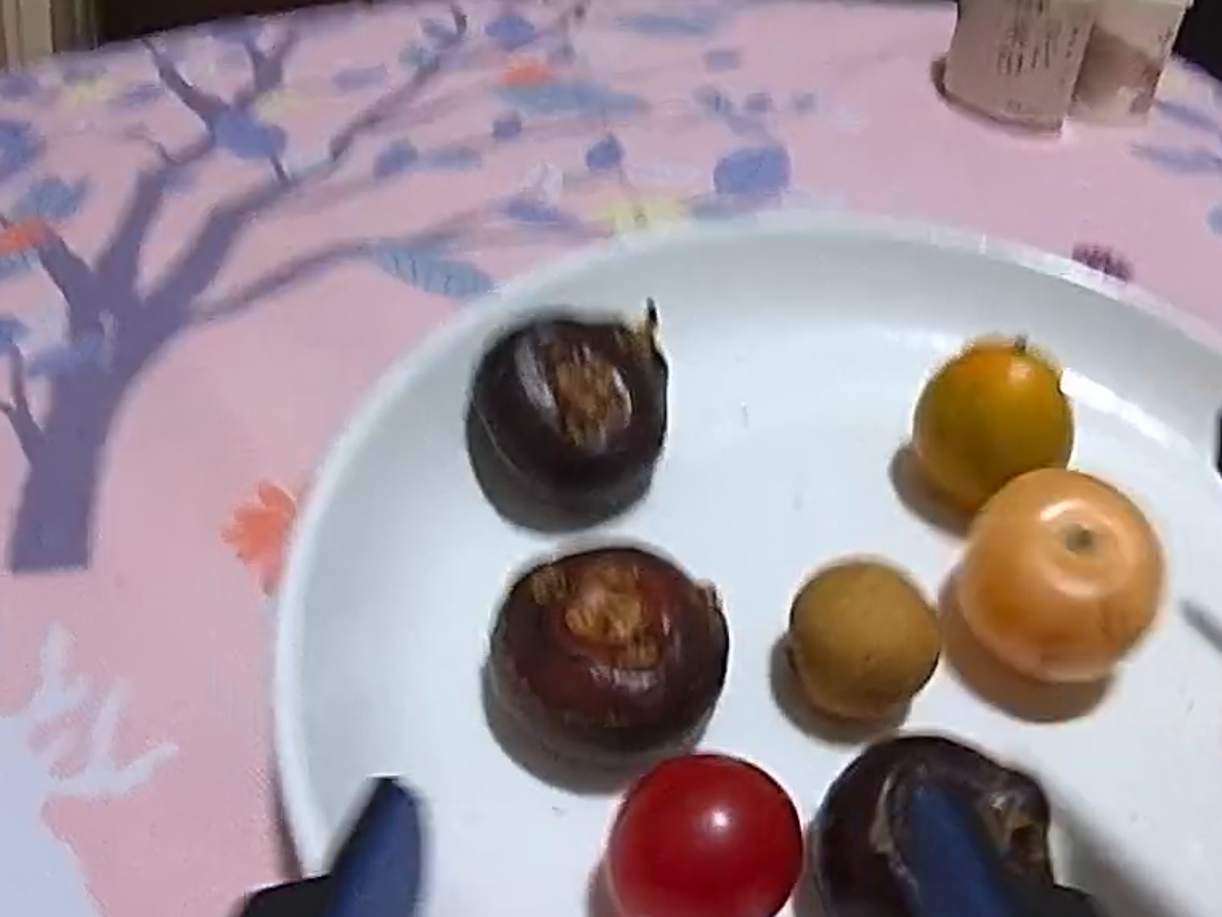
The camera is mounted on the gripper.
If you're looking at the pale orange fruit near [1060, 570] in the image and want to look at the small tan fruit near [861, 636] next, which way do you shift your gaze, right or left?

left

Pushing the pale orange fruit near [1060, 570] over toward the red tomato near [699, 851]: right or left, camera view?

left

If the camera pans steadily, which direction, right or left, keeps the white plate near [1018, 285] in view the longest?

right

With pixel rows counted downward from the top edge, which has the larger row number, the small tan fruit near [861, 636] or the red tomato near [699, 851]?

the red tomato

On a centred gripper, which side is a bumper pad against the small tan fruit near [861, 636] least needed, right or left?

left

